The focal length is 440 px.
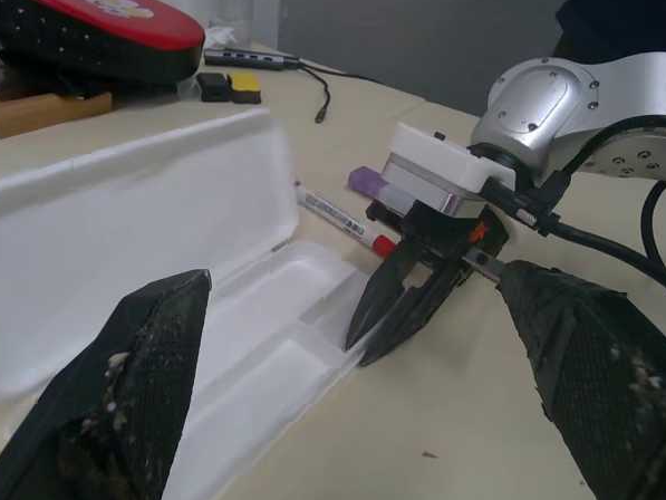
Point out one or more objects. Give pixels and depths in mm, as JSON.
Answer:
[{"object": "lilac marker", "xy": [365, 180], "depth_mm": 398}, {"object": "red marker", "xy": [339, 217], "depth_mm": 353}]

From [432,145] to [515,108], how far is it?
0.287 ft

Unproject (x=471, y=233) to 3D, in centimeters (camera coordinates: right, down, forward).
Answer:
(7.0, -0.8, 22.3)

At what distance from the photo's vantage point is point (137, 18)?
0.459 metres

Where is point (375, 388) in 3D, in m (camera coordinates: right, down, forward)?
(0.023, 0.075, 0.237)

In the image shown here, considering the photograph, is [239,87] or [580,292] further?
[239,87]

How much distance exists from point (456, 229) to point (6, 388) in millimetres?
226

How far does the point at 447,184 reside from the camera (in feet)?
0.621

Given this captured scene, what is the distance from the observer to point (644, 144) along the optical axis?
22.7cm

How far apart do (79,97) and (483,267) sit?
1.412 ft

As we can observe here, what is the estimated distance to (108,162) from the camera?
0.206 m

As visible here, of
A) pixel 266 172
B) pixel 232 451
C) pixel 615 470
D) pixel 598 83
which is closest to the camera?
pixel 615 470

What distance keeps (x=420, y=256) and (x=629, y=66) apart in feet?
0.472

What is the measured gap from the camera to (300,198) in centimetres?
37.8

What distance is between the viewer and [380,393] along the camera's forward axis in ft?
0.774

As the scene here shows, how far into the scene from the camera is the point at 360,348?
25.1cm

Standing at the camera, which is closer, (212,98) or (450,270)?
(450,270)

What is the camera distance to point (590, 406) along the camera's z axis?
7.3 cm
